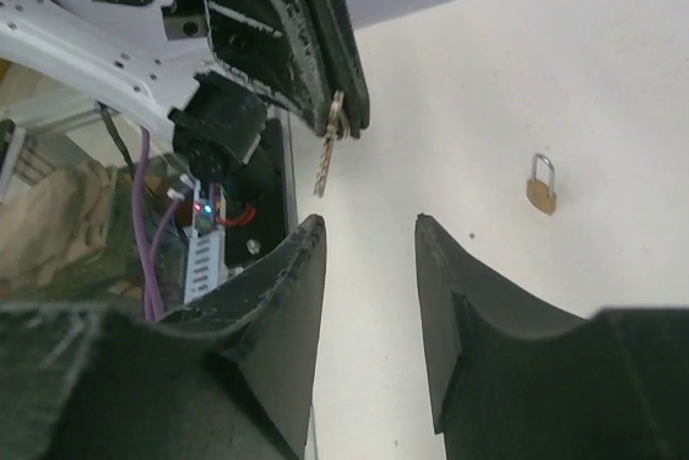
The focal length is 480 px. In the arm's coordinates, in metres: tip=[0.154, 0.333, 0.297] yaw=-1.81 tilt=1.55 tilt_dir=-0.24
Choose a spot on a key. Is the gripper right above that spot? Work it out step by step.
Key: at (337, 119)
Spot straight below the gripper: (458, 411)
Error right in the picture ≈ -0.005 m
Error up in the picture ≈ 0.024 m
Picture right, in the arm's axes = (cos(yaw), sin(yaw)) = (cos(-1.81), sin(-1.81)) = (-0.237, -0.972)
Picture up, in the arm's axes = (-sin(yaw), cos(yaw)) = (0.972, -0.237)
Move = error right × picture right + error up × picture up = -0.005 × (-0.237, -0.972) + 0.024 × (0.972, -0.237) = (0.025, -0.001) m
New position = tip + move = (0.154, 0.333) + (0.025, -0.001) = (0.179, 0.332) m
Length of the move = √(0.025² + (-0.001)²) = 0.025 m
Lined up (within 0.02 m)? 0.025 ≥ 0.02, so no
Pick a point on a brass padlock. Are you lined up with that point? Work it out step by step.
Brass padlock: at (541, 195)
Spot straight below the gripper: (458, 411)
Error right in the picture ≈ 0.095 m
Error up in the picture ≈ 0.171 m
Picture right, in the arm's axes = (cos(yaw), sin(yaw)) = (cos(-1.81), sin(-1.81)) = (-0.237, -0.972)
Picture up, in the arm's axes = (-sin(yaw), cos(yaw)) = (0.972, -0.237)
Move = error right × picture right + error up × picture up = 0.095 × (-0.237, -0.972) + 0.171 × (0.972, -0.237) = (0.144, -0.133) m
New position = tip + move = (0.154, 0.333) + (0.144, -0.133) = (0.298, 0.200) m
Length of the move = √(0.144² + (-0.133)²) = 0.196 m
Lined up (within 0.02 m)? 0.196 ≥ 0.02, so no
